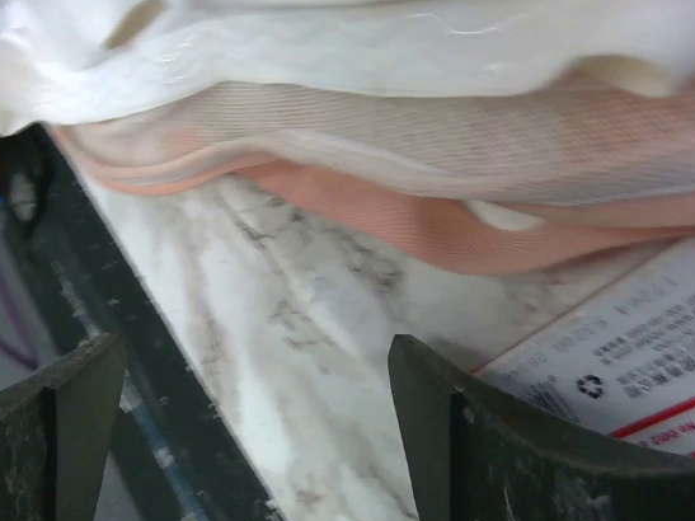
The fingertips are 3.7 cm off the table.
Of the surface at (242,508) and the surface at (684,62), the surface at (684,62) is higher.
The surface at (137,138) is 3.1 cm above the table.
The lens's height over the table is 12.8 cm.
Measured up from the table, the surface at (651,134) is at 4.0 cm.
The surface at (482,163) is 3.5 cm above the table.
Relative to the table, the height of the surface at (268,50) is 3.2 cm.
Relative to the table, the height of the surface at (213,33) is 3.6 cm.
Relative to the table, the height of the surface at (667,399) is 1.8 cm.
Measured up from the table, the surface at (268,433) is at 0.0 cm.
